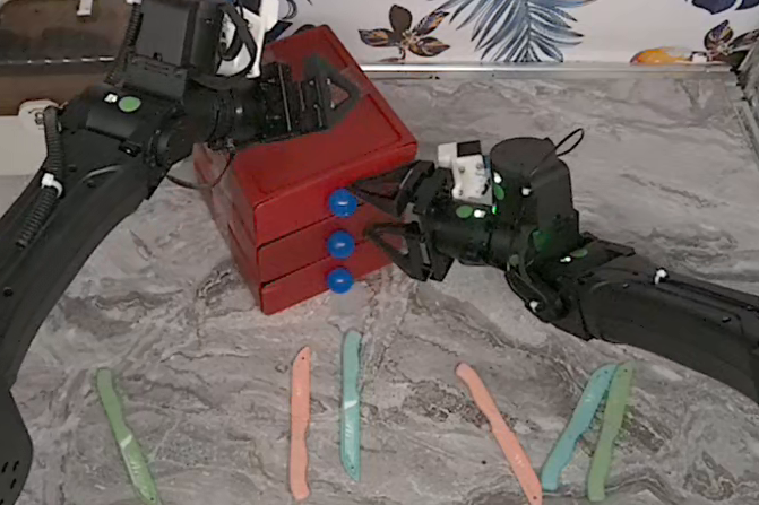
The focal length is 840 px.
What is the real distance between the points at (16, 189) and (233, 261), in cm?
31.3
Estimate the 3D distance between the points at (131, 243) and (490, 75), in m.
0.59
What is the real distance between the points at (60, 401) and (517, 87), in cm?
74.9
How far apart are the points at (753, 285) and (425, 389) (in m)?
0.42
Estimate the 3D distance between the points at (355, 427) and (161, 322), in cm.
25.6
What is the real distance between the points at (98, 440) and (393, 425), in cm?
31.4
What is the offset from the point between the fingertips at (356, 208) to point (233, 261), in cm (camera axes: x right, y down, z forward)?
-14.1, 7.3, 15.3
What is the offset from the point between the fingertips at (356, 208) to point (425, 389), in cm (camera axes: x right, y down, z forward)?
8.0, 20.3, 5.8
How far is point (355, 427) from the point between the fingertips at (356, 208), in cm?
23.6
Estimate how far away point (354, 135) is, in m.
0.88
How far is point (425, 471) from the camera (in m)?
0.88
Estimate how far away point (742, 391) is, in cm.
54.5
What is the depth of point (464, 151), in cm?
88.6
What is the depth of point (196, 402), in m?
0.93
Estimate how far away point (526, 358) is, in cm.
96.1
